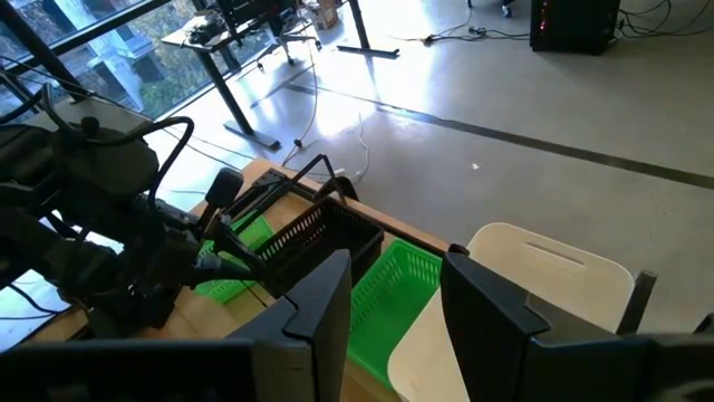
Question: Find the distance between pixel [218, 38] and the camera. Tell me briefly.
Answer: Somewhere near 2.2 meters.

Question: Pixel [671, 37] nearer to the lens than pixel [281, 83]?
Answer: yep

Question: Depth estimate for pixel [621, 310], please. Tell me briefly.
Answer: About 0.3 meters from the camera.

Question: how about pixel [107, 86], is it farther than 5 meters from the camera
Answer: nope

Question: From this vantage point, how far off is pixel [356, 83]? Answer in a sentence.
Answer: The depth is 3.2 meters.

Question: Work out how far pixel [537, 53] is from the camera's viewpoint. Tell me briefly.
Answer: Approximately 2.7 meters.

